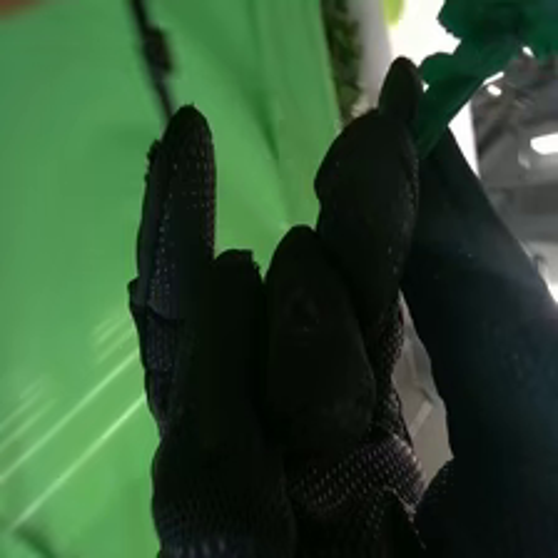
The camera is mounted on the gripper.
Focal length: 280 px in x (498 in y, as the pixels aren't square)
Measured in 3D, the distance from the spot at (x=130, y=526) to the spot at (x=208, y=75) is 103.9 cm.
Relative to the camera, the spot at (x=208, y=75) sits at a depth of 109.9 cm.
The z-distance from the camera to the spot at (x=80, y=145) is 96.1 cm.
